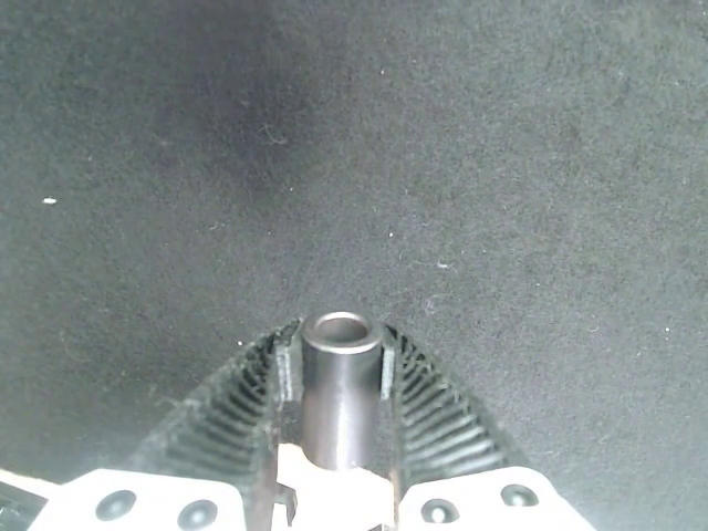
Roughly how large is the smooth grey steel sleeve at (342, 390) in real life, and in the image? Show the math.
Physical span ~ 4.2 cm
Edge pixels: (342, 312), (342, 468)
Span in pixels = 468 - 312 = 156 px
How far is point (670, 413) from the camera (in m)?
0.209
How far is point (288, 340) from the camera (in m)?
0.122
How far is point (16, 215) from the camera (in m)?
0.181
